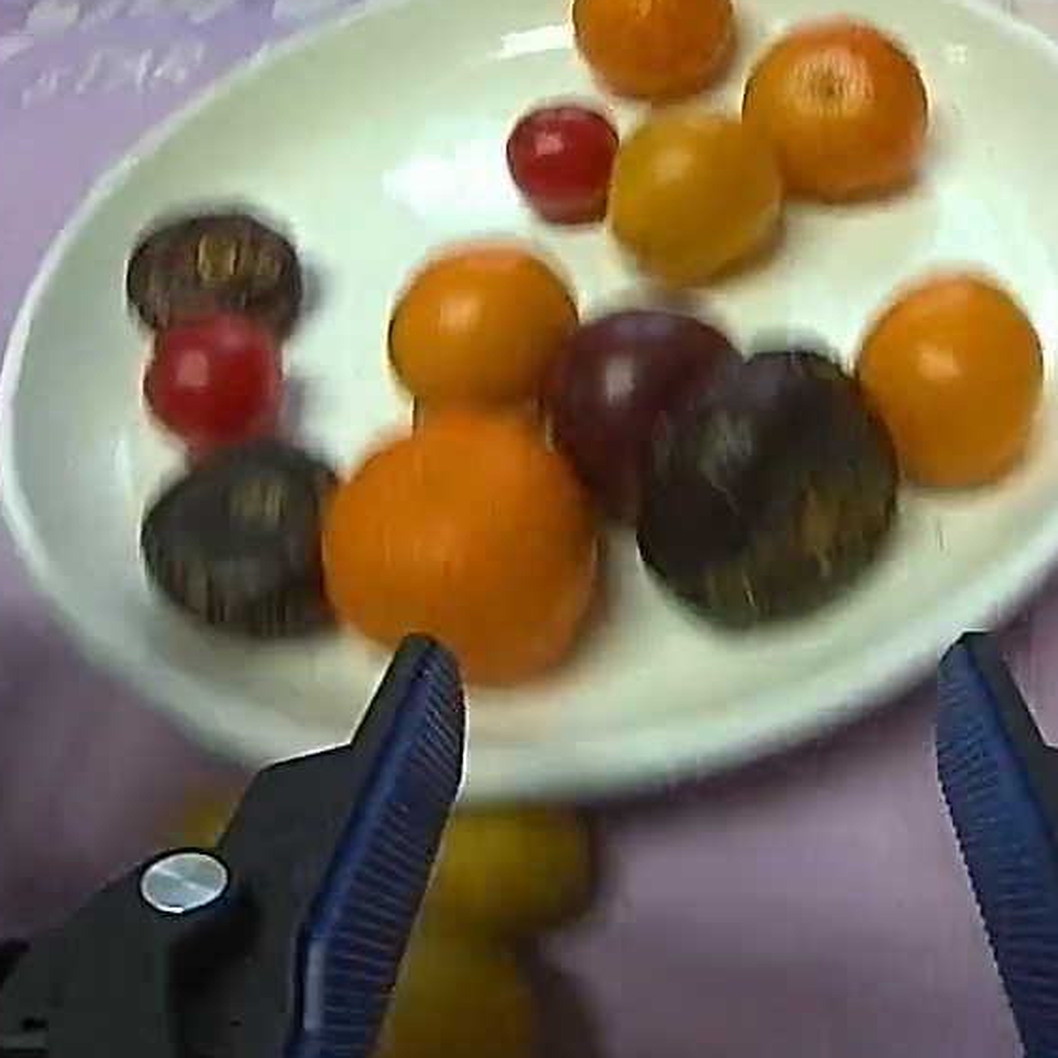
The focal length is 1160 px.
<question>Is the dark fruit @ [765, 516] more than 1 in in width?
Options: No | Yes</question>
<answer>Yes</answer>
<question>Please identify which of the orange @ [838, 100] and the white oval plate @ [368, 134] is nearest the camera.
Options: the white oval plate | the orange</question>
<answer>the orange</answer>
